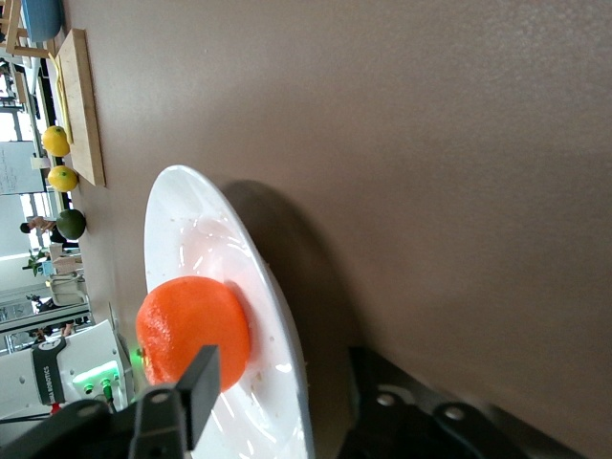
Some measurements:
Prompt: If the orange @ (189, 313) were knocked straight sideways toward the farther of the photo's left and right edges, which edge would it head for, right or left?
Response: Right.

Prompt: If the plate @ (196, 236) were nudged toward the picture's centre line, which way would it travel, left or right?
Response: Right.

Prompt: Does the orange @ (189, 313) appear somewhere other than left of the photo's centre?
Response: No.

